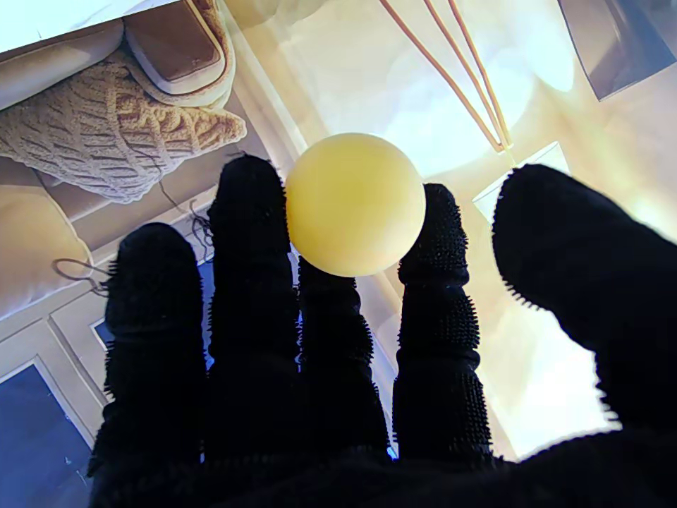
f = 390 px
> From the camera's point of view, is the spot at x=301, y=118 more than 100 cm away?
no
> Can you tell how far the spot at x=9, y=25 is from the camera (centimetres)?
33.2
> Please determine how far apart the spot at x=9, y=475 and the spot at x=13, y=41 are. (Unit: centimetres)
44.3
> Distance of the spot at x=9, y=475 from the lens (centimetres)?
41.0
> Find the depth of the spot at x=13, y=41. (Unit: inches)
13.8
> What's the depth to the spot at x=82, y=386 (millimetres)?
435
